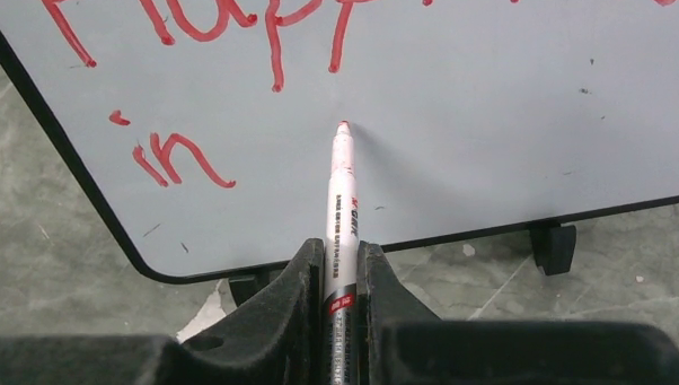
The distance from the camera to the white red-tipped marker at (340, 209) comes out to 153 mm.
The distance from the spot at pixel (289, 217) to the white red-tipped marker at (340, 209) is 78 mm.
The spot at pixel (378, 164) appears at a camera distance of 211 mm.
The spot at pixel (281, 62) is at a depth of 174 mm.
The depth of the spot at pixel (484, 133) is 204 mm.
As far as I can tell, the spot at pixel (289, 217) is 228 mm from the camera.
